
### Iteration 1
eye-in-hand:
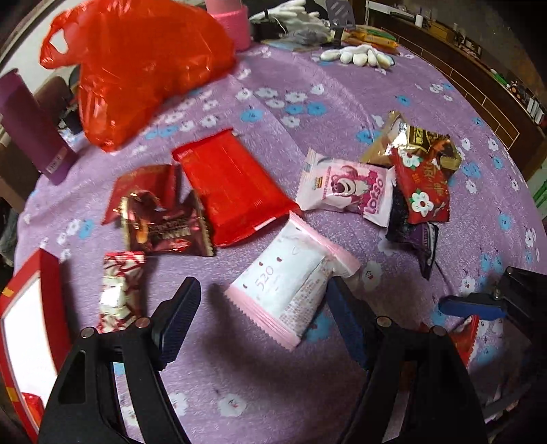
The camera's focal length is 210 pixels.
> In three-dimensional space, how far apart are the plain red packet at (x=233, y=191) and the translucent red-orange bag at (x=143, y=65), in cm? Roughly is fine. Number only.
22
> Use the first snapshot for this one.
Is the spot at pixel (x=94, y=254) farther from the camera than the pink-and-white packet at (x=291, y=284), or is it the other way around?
spot at pixel (x=94, y=254)

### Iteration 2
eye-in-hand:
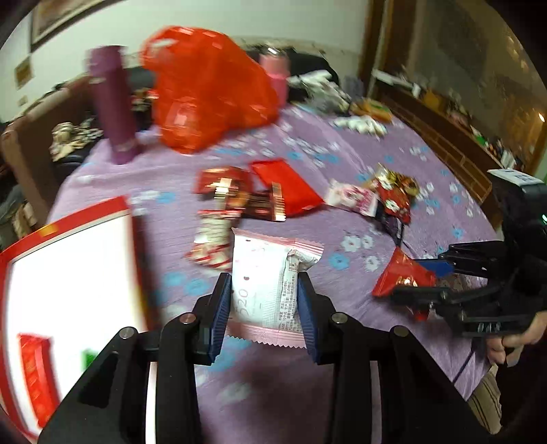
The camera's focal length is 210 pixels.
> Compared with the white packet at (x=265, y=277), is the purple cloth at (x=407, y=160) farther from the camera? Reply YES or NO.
YES
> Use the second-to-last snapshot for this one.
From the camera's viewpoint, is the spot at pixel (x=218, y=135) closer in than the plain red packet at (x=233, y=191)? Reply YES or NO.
NO
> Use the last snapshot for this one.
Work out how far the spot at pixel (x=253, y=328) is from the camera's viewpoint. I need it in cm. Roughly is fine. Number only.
11
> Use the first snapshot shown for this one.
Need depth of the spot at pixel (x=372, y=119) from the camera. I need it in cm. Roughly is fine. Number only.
19
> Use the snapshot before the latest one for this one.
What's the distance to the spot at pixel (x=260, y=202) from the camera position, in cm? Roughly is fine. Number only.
14
